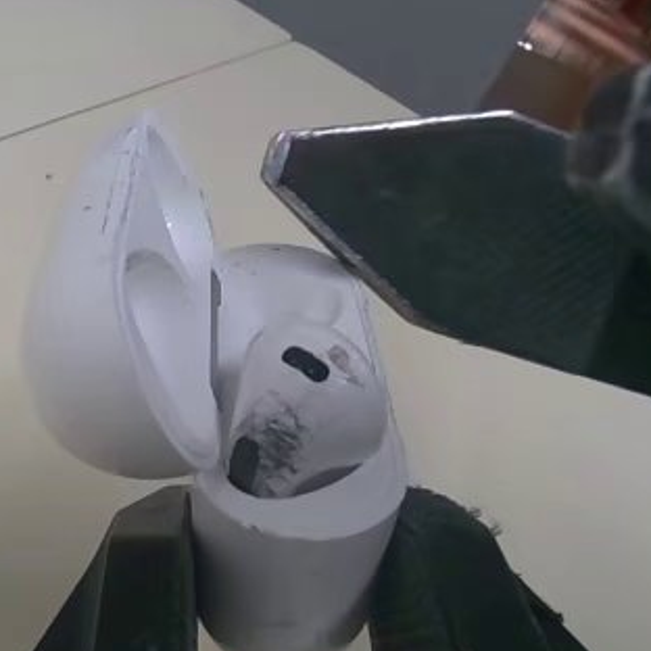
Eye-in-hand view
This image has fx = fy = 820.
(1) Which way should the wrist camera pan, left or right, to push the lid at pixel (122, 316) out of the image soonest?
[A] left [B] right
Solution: B
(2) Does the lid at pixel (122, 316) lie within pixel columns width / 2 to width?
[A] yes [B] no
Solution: B
